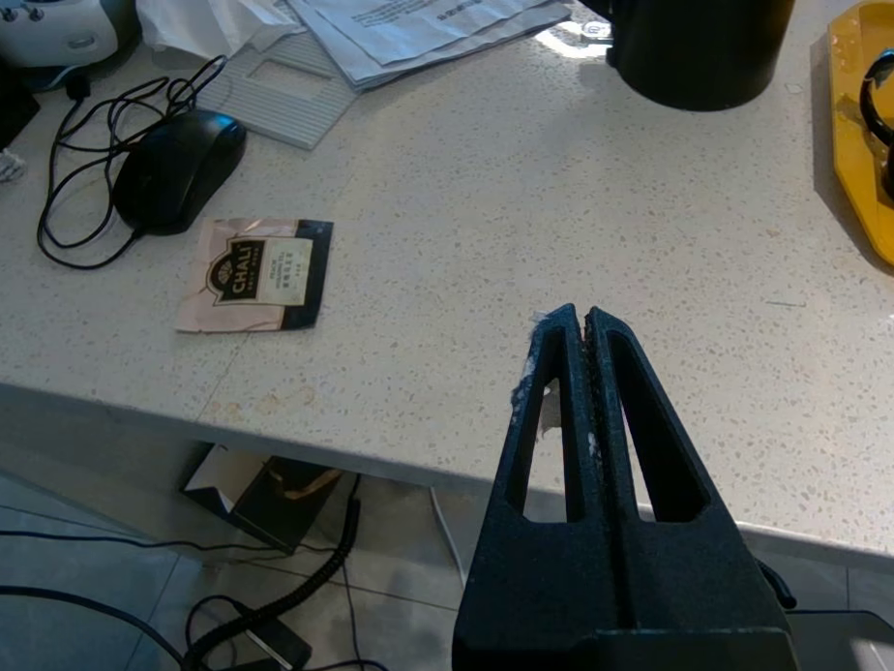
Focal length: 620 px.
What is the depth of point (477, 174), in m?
0.473
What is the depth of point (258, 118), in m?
0.502
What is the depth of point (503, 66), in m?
0.539
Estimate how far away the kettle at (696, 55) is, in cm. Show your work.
Real size ≈ 13.7 cm
Endpoints: (607, 55), (777, 55)
Apparent size = 777 - 607 = 170 px
Distance = focal length × real size / apparent size = 620 × 13.7 / 170 = 50.0 cm
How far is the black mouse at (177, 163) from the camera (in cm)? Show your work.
Real size ≈ 11.2 cm
Endpoints: (129, 225), (217, 113)
Apparent size = √((217 - 129)² + (225 - 113)²) = 142 px
Distance = focal length × real size / apparent size = 620 × 11.2 / 142 = 48.9 cm
